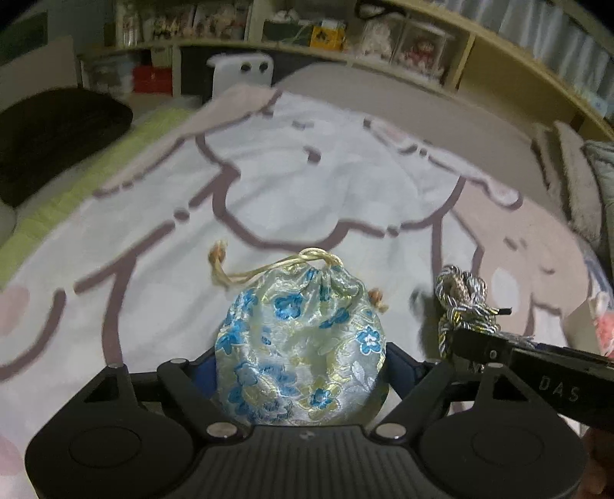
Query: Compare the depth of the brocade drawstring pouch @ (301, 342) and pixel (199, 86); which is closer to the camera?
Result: brocade drawstring pouch @ (301, 342)
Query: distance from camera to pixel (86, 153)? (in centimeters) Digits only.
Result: 57.6
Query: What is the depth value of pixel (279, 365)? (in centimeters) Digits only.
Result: 11.6
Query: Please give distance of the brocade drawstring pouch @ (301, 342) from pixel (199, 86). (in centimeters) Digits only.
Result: 116.0
